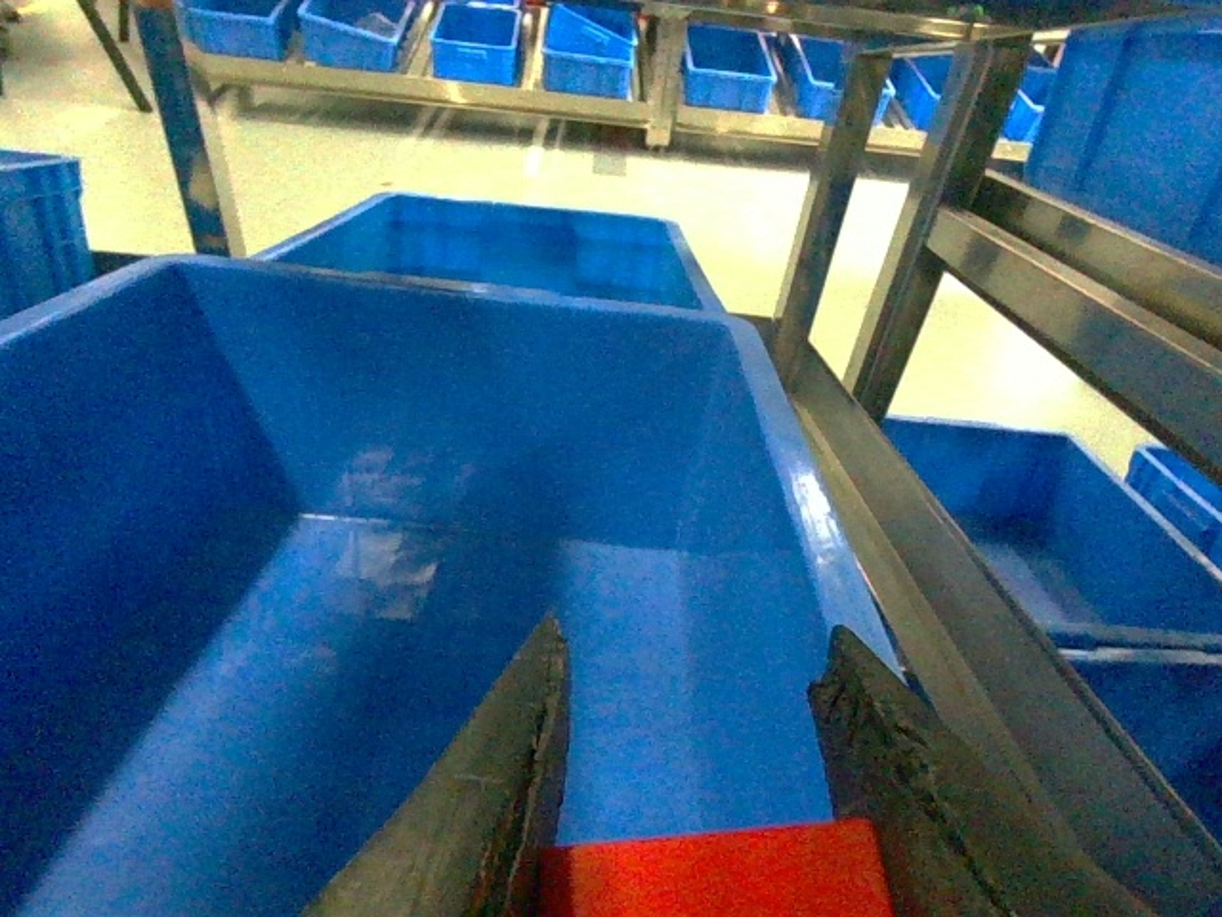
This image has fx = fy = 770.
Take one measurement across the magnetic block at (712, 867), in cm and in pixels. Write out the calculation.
True size ≈ 3.5 cm
Edges: (543, 867), (883, 867)
Size in pixels = 883 − 543 = 340 px
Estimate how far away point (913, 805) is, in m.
0.07
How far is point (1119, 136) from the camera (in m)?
0.73
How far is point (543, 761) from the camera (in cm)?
7.7
